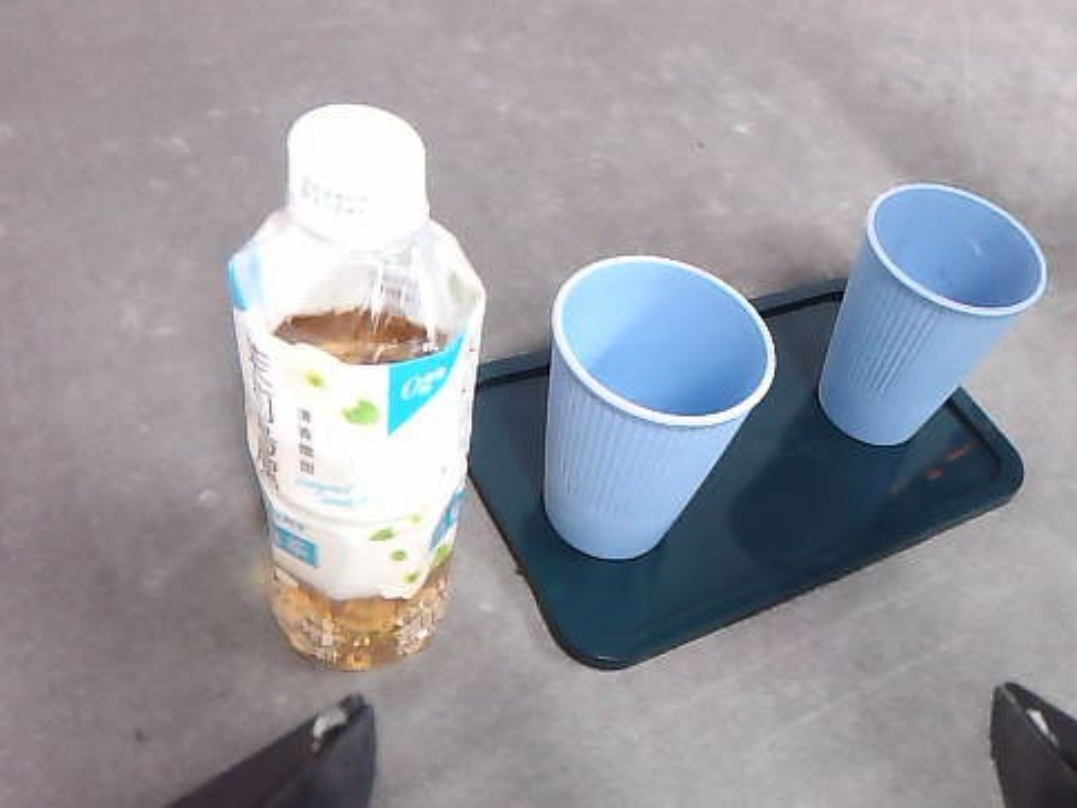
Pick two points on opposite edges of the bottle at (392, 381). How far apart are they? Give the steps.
True span ≈ 6.2 cm
Edges: (245, 398), (475, 372)
Span in pixels = √((475 − 245)² + (398 − 372)²) = 231 px
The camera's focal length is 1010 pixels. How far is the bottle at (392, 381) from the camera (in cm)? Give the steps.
Depth = focal length × true span ÷ span in pixels = 1010 × 6.2 ÷ 231 = 27.1 cm
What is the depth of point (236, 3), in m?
0.600
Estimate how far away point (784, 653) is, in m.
0.429
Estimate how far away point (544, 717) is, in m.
0.385
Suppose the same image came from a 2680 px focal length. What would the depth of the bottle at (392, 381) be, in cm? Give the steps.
Depth = focal length × true span ÷ span in pixels = 2680 × 6.2 ÷ 231 = 71.9 cm
